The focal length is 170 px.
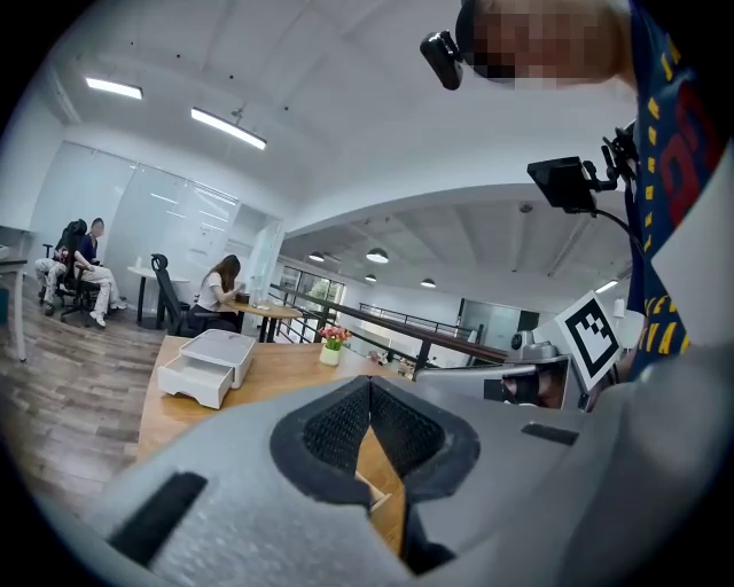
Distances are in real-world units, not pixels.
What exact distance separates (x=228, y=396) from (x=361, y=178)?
8.460ft

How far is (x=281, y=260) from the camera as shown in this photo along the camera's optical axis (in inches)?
237.68

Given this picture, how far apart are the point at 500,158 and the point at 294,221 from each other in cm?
356.3

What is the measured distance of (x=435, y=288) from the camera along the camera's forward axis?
6.368 m

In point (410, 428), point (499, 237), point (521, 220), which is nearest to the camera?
point (410, 428)

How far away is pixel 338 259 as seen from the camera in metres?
6.581

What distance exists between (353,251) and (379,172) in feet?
15.524

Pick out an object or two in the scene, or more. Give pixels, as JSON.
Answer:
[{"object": "container", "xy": [373, 491]}]

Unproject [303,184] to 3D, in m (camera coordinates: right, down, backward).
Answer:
(-1.418, -2.451, -3.369)

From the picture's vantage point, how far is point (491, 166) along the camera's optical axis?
1060 mm

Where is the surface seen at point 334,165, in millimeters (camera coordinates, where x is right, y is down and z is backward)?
(-588, -2318, -2692)

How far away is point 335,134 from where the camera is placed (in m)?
2.209

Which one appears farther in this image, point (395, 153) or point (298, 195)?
point (298, 195)

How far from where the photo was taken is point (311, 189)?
3.130 m

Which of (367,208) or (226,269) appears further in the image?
(367,208)

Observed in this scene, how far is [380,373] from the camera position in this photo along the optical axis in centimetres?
84.2

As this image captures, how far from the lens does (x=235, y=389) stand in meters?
0.404

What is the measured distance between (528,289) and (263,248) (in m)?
7.989
